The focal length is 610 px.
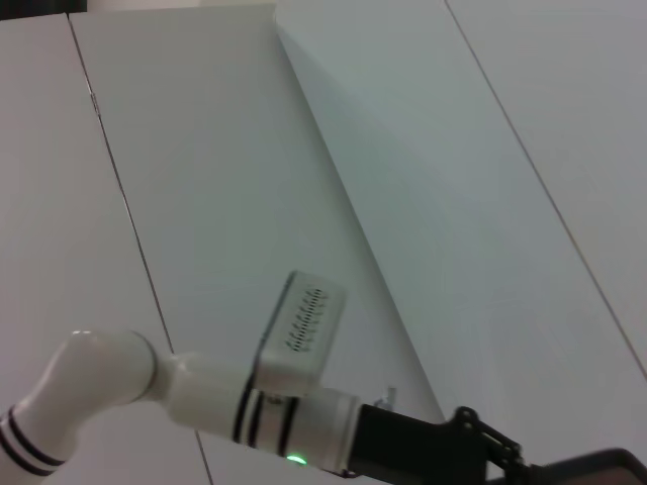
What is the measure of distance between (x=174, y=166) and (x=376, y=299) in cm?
41.5

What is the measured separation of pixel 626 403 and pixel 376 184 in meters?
0.50

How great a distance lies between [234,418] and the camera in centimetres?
52.1

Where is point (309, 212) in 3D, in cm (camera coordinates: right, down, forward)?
(-3.7, -5.6, 108.5)

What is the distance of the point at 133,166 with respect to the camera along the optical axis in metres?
1.01

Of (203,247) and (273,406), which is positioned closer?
(273,406)

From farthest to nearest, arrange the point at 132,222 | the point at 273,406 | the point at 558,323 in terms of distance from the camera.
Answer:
the point at 132,222 → the point at 558,323 → the point at 273,406

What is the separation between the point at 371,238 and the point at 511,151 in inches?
14.19

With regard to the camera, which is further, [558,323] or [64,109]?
[64,109]

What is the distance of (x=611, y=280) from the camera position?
26.85 inches

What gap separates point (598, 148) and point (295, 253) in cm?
53.6

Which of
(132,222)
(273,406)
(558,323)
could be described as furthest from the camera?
(132,222)

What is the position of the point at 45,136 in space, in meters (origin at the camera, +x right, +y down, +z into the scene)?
(-0.450, -0.170, 0.978)

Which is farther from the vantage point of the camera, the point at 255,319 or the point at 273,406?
the point at 255,319

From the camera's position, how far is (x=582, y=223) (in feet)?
2.30

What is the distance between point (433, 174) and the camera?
2.944ft

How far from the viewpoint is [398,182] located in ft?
3.19

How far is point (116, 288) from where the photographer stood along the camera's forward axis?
94.2 centimetres

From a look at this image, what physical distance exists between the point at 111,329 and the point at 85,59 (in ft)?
1.49

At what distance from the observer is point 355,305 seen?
105.9 cm

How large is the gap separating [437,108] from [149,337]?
1.791 feet

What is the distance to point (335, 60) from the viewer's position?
1.04 metres

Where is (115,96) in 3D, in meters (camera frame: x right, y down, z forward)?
(-0.359, -0.247, 1.032)
